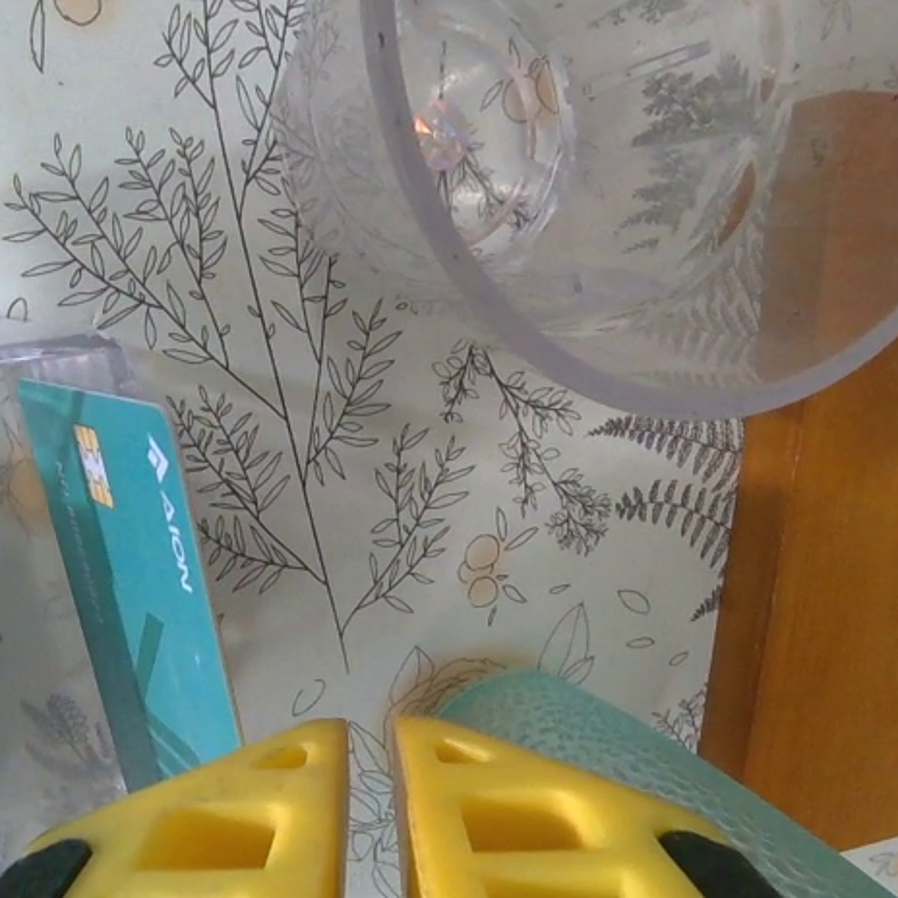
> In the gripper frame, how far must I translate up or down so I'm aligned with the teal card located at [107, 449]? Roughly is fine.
3 centimeters up
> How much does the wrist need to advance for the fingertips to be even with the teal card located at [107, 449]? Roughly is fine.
3 centimeters
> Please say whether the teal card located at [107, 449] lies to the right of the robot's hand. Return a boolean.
False
